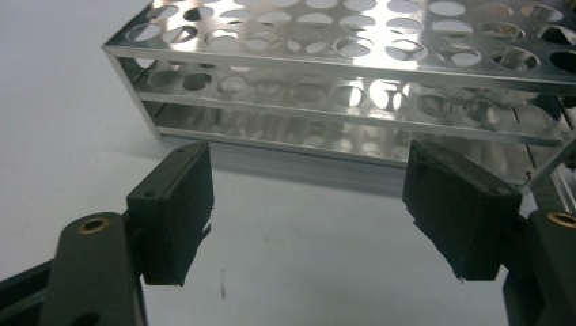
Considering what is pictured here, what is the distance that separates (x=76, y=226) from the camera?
0.219 feet

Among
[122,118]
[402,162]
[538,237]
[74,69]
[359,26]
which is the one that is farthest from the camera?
[74,69]

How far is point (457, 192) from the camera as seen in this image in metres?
0.078

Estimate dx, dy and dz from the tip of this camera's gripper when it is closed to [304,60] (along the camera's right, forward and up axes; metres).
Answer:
(-0.001, 0.026, 0.055)

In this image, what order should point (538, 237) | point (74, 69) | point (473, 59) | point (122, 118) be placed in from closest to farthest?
point (538, 237) → point (473, 59) → point (122, 118) → point (74, 69)

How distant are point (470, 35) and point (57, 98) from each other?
310 mm

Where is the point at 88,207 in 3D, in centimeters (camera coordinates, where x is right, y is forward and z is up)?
(-12.2, 18.1, -2.7)

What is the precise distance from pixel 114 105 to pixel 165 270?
0.718 ft

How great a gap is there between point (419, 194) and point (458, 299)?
0.258ft

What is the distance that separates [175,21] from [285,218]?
0.132 metres

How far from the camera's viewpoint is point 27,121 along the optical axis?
237mm

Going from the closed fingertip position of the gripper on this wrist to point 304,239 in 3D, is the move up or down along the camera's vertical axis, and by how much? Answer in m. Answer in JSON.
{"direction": "down", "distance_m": 0.035}

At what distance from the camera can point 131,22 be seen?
0.571 feet

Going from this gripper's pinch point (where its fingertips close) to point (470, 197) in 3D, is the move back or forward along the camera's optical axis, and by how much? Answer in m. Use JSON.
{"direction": "back", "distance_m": 0.039}

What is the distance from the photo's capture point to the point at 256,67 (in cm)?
14.7

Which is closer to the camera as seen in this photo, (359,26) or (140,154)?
(359,26)

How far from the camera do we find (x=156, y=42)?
157mm

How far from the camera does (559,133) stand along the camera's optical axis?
141 mm

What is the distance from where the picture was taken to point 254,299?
142 millimetres

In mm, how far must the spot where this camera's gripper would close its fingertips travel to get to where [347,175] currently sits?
79

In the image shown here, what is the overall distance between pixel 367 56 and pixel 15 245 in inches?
8.53

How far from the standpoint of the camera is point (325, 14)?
165 mm

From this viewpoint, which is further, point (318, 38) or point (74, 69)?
point (74, 69)

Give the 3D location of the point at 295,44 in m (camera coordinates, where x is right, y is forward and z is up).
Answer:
(0.004, 0.146, 0.059)

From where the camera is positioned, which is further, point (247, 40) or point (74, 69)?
point (74, 69)

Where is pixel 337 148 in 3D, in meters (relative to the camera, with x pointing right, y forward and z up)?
(0.031, 0.186, 0.009)

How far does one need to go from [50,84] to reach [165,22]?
176 mm
